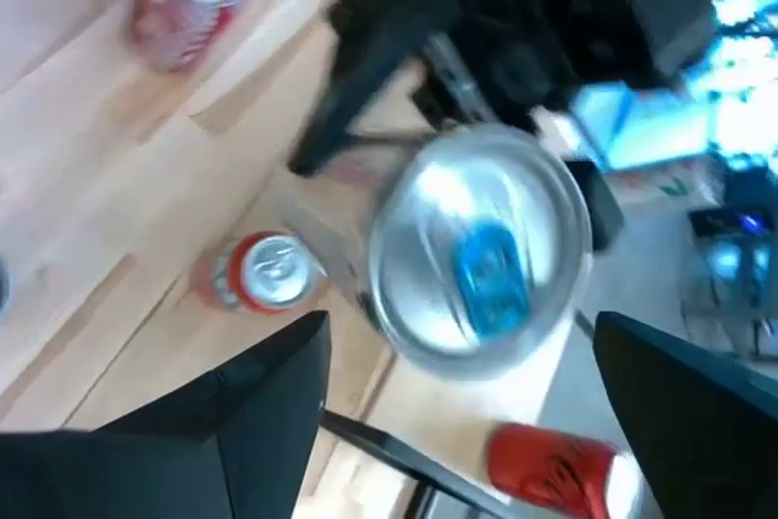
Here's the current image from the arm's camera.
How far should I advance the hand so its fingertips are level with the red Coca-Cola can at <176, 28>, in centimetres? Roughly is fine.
Roughly 29 cm.
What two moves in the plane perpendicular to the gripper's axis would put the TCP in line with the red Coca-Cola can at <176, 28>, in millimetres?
202 mm to the left / 92 mm up.
